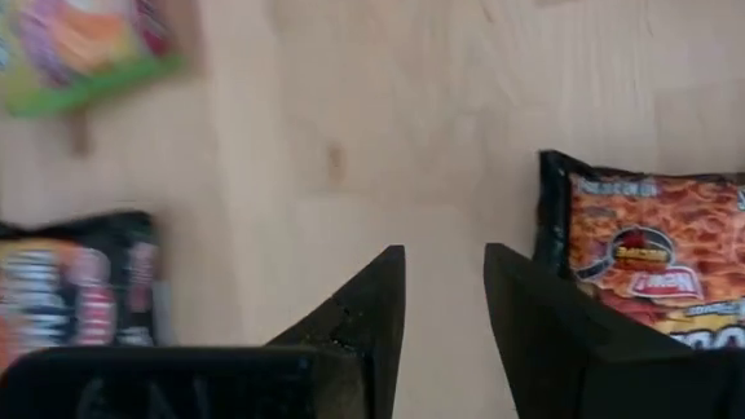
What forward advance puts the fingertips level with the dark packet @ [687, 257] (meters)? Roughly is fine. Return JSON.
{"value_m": 0.05}

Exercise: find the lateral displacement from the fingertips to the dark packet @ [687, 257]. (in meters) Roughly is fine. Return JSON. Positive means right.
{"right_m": 0.10}

